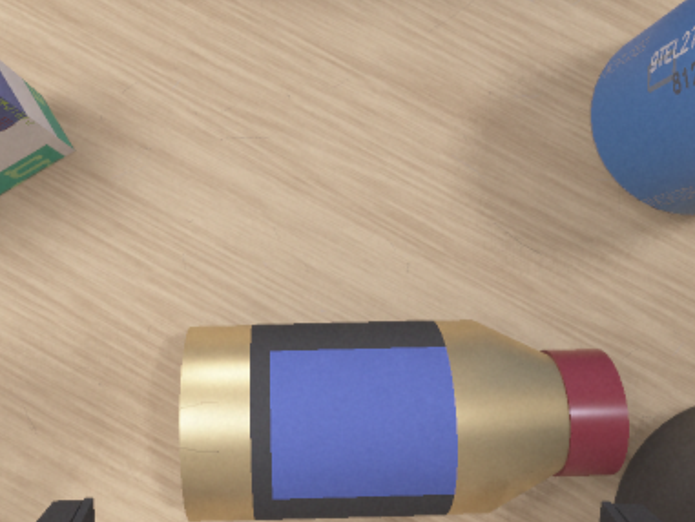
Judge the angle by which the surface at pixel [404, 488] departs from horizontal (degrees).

33 degrees

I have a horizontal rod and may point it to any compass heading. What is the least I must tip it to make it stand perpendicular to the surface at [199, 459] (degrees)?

78 degrees

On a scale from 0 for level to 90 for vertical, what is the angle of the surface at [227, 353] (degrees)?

50 degrees

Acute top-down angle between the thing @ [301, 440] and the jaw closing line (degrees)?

2 degrees

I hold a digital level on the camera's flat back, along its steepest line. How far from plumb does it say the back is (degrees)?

84 degrees

